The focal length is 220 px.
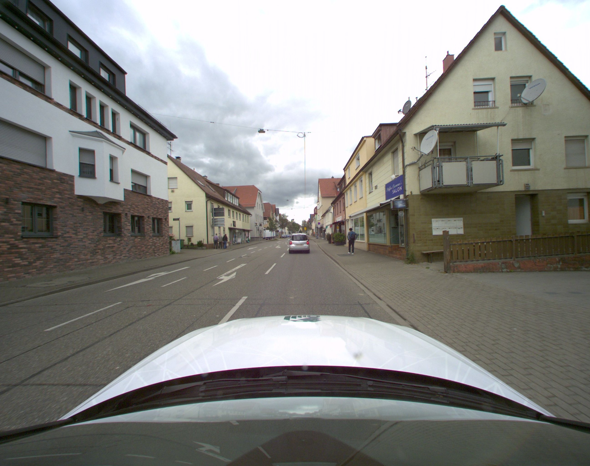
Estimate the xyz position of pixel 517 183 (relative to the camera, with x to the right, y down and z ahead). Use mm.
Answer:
(9456, -2046, 9564)

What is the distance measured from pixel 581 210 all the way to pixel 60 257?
22.6 meters

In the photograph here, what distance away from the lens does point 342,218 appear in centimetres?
2547

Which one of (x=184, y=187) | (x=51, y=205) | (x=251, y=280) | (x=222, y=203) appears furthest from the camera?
(x=222, y=203)

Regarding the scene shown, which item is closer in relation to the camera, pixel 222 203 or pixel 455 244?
pixel 455 244

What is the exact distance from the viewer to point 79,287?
7.51m

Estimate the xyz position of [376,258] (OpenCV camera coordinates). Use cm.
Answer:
(394, 137, 1129)

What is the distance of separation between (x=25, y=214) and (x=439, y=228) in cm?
1645

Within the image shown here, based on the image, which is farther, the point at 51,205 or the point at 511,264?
the point at 51,205

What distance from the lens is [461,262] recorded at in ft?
28.4

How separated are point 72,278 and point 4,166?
434 centimetres

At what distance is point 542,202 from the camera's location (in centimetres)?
952

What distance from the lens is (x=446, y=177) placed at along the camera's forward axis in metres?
8.39

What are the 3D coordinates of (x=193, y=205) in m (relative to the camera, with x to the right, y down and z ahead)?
(-11.69, -2.85, 24.42)

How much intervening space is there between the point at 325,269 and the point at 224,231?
24.3 meters

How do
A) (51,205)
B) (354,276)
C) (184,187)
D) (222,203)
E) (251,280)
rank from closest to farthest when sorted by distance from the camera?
(251,280) < (354,276) < (51,205) < (184,187) < (222,203)

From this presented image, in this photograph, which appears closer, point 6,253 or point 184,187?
point 6,253

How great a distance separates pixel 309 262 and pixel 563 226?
11243 mm

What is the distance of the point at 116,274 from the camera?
9298mm

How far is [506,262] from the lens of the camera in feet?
24.0

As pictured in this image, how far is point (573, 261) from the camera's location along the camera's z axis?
731 centimetres

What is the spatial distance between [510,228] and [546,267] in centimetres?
275

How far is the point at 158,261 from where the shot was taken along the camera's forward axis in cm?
1350
